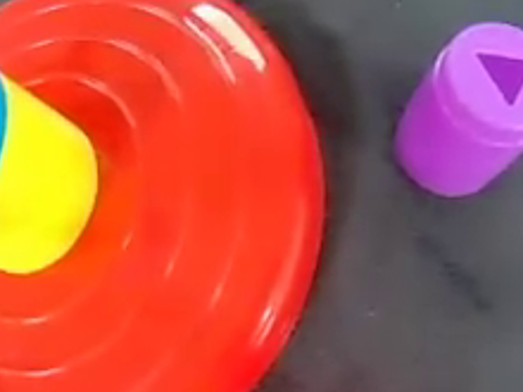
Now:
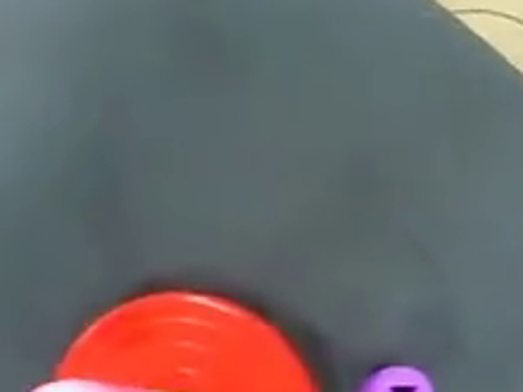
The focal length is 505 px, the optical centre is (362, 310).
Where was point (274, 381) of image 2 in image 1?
[226, 93]
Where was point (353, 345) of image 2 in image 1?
[380, 63]
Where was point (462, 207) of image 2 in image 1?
out of view
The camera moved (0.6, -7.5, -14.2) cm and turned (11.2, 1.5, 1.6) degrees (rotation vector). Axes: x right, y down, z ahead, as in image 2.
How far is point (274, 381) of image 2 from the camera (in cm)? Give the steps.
In image 1: (226, 93)
Lens distortion: too large to triangulate
Estimated depth ≈ 28.2 cm
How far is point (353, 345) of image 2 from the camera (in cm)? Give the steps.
In image 1: (380, 63)
Lens distortion: too large to triangulate
Estimated depth ≈ 31.4 cm
